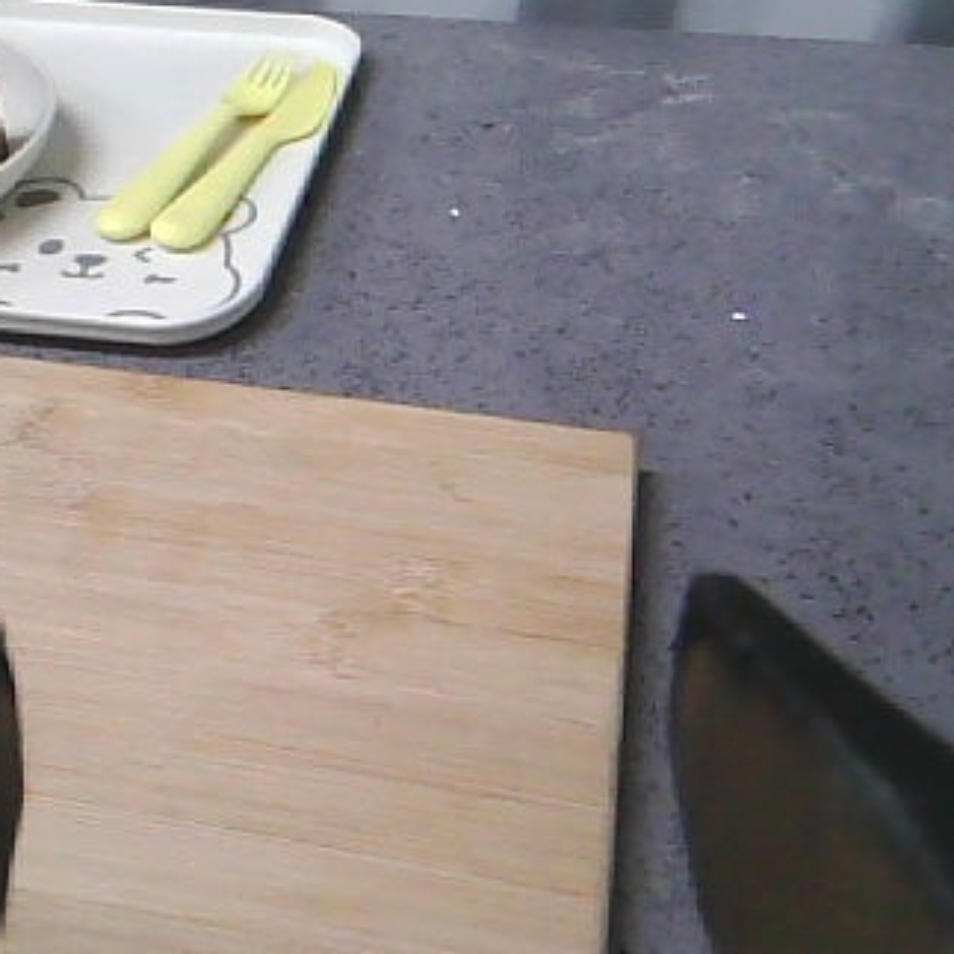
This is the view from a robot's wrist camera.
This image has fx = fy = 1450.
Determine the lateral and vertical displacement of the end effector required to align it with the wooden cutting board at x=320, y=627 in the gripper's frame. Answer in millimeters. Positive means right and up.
(-6, -128)
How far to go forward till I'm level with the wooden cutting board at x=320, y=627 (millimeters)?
208
